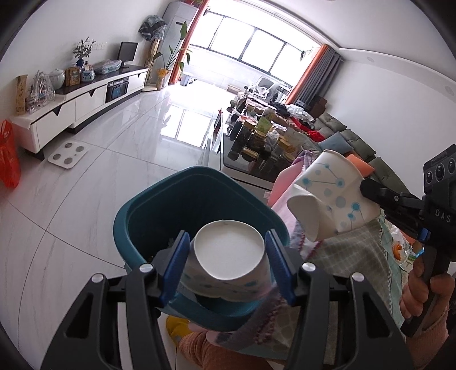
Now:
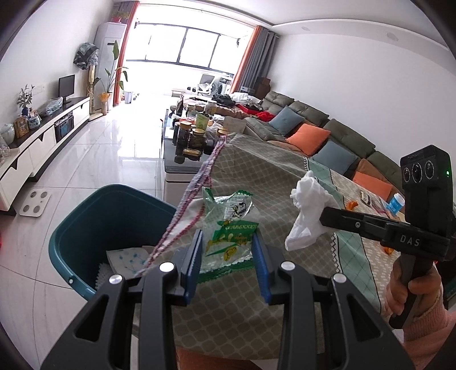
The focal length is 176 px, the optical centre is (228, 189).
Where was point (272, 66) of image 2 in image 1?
[331, 88]
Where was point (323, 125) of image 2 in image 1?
[369, 161]
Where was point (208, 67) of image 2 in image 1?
[268, 72]
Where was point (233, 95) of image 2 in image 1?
[289, 107]
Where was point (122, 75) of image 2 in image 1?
[185, 57]
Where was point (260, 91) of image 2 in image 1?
[314, 109]
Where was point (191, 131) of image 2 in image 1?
[253, 132]
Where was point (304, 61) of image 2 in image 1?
[363, 92]
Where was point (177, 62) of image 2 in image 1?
[239, 59]
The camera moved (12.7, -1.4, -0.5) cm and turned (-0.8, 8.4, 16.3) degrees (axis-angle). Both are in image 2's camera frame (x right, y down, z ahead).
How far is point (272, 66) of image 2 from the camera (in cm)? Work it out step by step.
Same point in image 1: (331, 88)
Lens distortion: too large to triangulate
Depth ≈ 306.2 cm
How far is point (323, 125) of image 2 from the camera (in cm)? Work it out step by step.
Same point in image 1: (369, 161)
Lens distortion: too large to triangulate
Depth ≈ 191.6 cm
